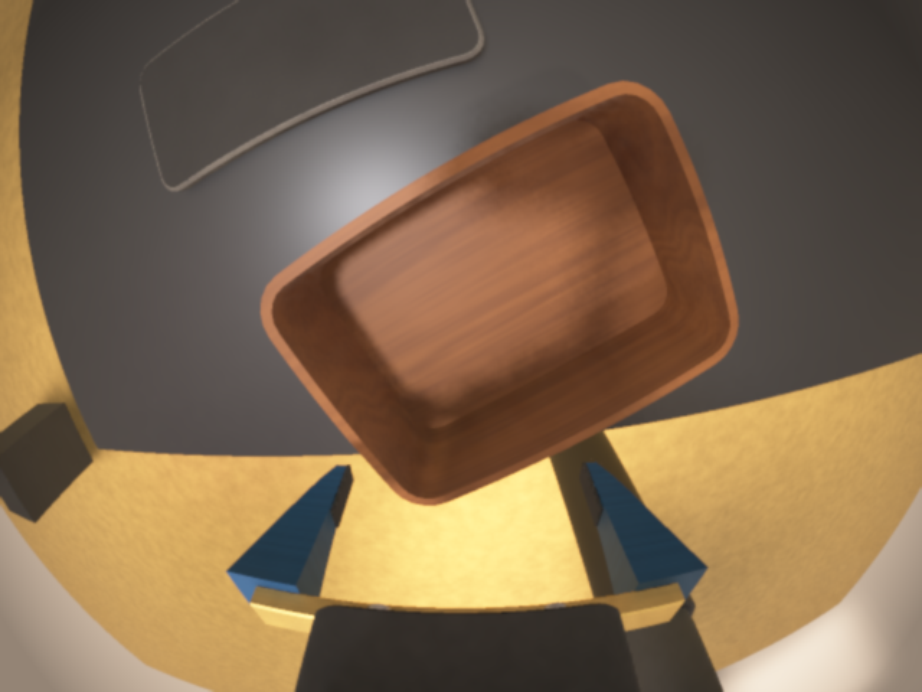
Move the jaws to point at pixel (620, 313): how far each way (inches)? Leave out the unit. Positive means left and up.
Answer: -2.8, 1.2
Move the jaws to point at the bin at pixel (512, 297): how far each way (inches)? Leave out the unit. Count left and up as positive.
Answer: -0.8, 1.4
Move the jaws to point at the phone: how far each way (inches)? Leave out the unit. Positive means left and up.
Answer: 2.8, 5.4
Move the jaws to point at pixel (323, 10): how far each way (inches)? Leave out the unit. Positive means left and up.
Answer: 2.3, 6.4
